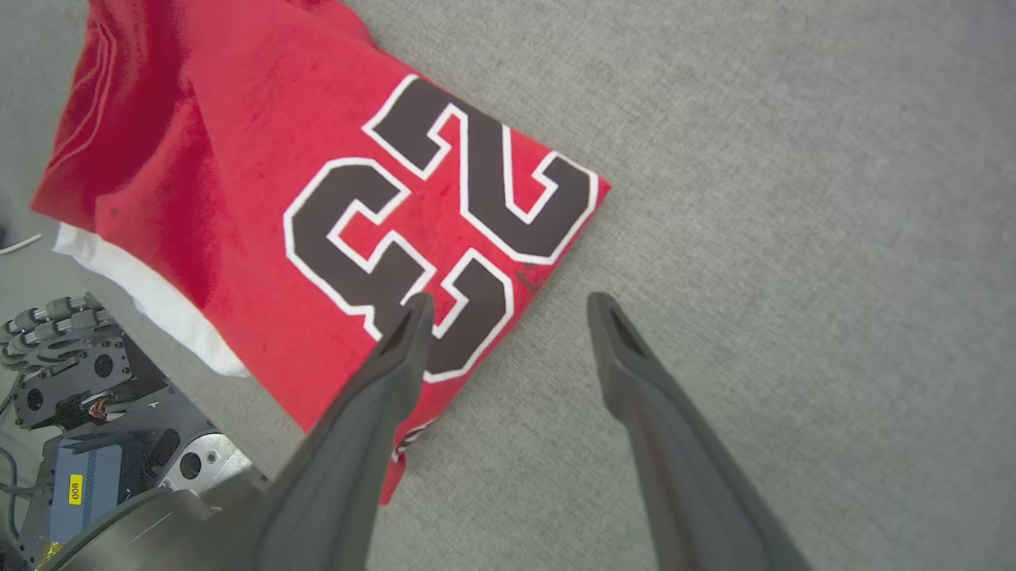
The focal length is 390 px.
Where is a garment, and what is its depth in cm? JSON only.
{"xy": [280, 187], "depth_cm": 14.1}
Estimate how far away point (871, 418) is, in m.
0.143
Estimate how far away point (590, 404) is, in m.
0.154
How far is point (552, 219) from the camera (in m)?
0.131
